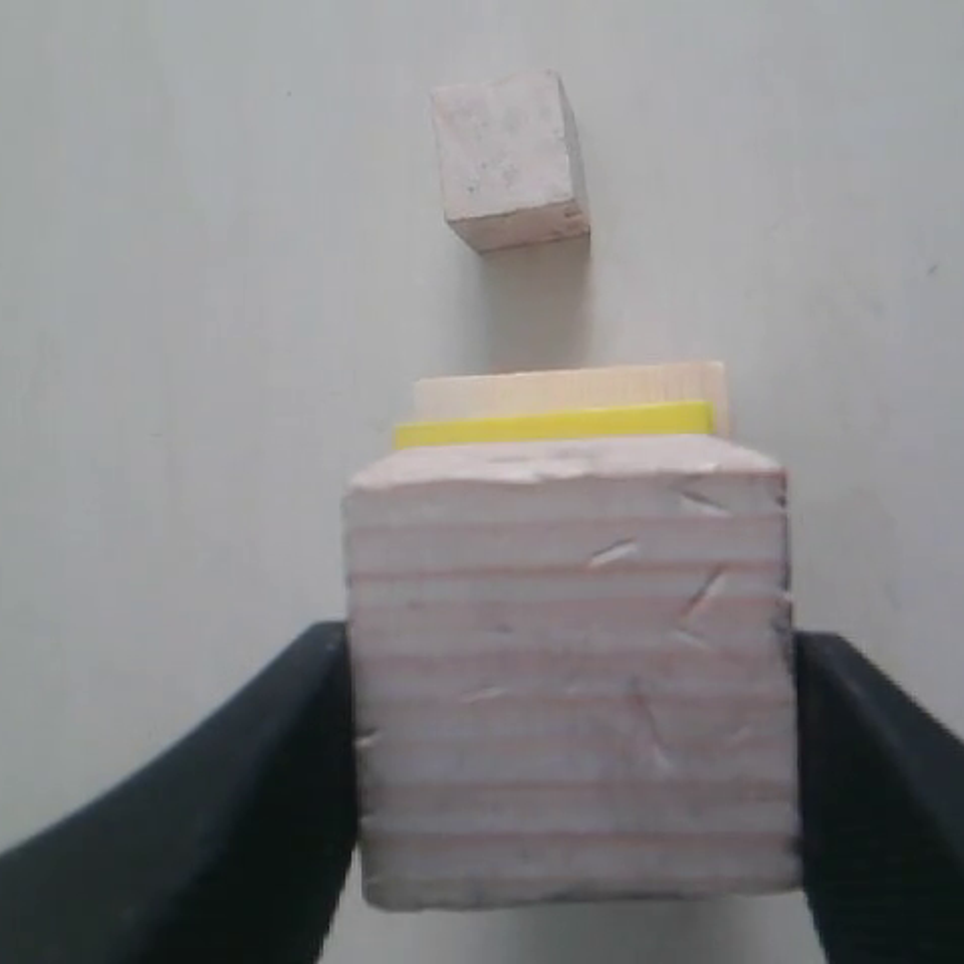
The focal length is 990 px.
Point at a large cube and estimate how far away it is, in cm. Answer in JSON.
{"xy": [569, 607], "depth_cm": 10.8}
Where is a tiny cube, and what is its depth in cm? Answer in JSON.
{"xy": [507, 131], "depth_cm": 28.8}
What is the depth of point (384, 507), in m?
0.109
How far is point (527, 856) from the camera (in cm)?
7.1
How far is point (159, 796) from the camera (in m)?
0.080
